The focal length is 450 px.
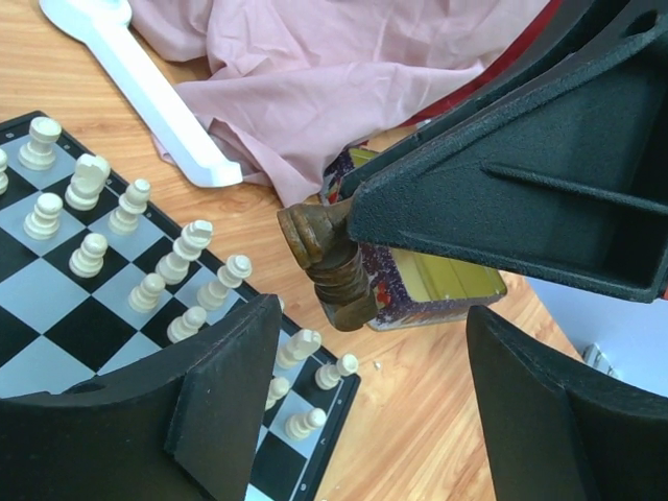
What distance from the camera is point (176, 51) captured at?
0.408 m

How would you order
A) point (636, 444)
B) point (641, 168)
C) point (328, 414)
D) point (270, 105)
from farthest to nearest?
point (270, 105) → point (328, 414) → point (641, 168) → point (636, 444)

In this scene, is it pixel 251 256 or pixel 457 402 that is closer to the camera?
pixel 251 256

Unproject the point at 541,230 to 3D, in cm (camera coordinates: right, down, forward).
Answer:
(5.4, -0.5, 11.2)

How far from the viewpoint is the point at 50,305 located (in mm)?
241

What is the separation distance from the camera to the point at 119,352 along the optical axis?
0.814ft

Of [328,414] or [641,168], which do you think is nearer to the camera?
[641,168]

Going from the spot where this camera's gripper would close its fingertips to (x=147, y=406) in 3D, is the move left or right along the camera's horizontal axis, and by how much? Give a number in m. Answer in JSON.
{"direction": "left", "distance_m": 0.040}

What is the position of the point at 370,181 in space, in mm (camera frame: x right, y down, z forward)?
(9, -16, 107)

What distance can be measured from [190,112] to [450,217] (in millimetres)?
319

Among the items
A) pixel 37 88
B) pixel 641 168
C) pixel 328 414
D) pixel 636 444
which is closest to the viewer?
pixel 636 444

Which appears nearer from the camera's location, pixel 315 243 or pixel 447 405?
pixel 315 243

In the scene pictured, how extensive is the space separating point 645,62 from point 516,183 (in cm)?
4.2

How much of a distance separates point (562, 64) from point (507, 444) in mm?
91

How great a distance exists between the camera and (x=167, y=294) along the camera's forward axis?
282 millimetres

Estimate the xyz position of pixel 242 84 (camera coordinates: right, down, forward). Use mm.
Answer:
(-76, -139, 386)

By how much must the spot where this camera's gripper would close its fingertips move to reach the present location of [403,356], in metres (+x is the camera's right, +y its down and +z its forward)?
(0.050, 0.075, 0.252)

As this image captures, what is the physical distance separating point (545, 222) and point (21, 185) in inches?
10.93

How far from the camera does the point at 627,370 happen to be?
0.658 m

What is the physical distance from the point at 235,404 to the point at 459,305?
33.8cm

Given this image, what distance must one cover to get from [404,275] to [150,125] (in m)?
0.265

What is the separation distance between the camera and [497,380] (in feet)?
0.348

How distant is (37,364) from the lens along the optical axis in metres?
0.224

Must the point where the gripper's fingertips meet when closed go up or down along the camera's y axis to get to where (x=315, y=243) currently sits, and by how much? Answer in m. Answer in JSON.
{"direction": "up", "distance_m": 0.022}

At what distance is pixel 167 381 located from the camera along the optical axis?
0.258 feet

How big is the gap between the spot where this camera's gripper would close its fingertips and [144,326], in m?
0.167

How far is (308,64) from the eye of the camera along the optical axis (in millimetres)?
449
